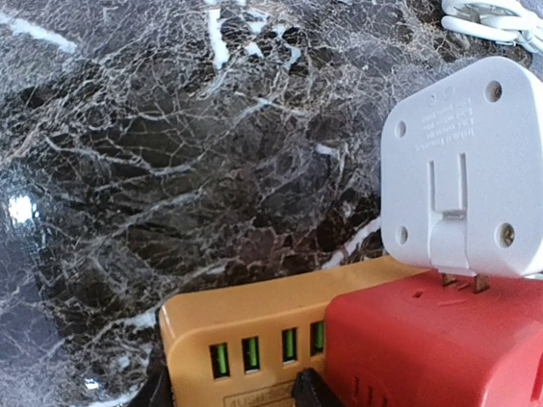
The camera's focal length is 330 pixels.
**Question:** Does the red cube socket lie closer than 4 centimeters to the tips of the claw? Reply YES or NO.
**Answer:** NO

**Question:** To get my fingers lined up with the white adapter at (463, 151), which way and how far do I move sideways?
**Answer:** right by 6 centimeters

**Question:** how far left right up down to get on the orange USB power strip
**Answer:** right by 0 centimeters; up by 2 centimeters

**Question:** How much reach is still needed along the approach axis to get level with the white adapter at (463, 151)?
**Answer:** 1 centimeter

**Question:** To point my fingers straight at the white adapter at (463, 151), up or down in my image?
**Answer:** up

